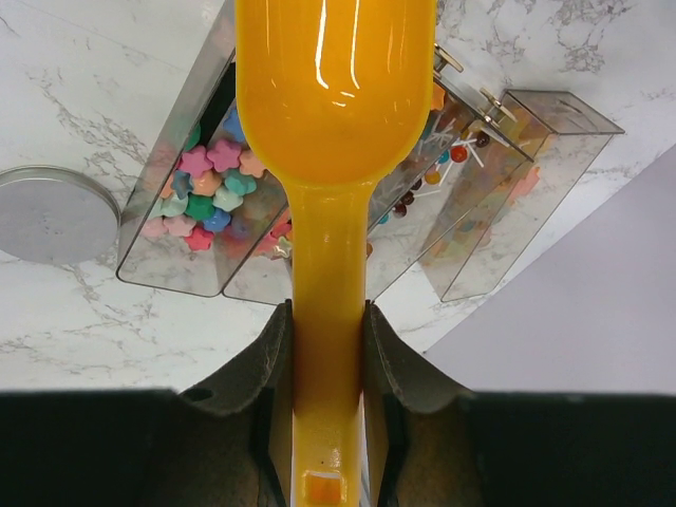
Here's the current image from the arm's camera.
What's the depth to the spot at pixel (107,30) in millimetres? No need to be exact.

Estimated at 226 millimetres.

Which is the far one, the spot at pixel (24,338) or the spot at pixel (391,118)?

It's the spot at pixel (24,338).

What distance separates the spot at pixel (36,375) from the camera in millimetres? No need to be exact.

That's 433 millimetres.

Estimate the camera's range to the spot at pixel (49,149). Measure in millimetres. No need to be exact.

It's roughly 265 millimetres from the lens.

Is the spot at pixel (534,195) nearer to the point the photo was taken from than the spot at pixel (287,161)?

nope

